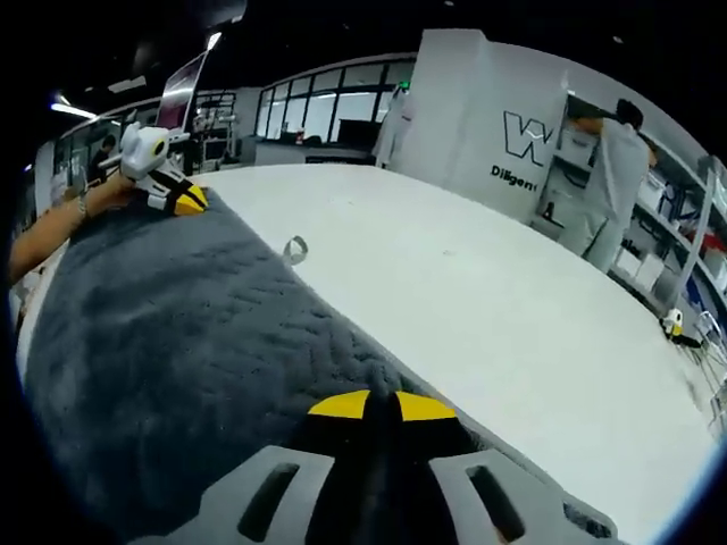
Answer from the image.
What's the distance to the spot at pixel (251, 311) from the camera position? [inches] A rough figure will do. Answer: 6in.
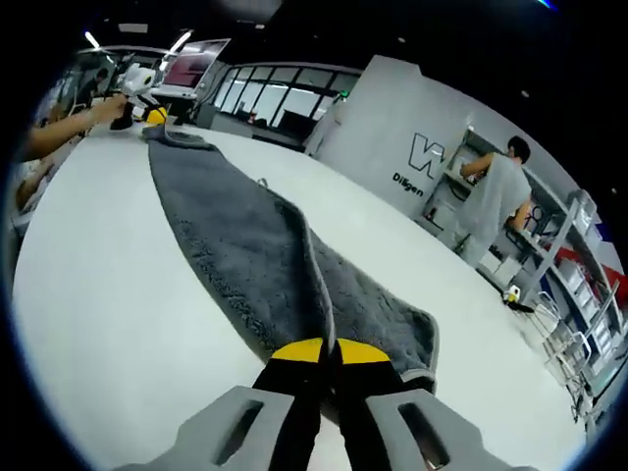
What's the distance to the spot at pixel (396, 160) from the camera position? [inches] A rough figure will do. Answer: 97in.
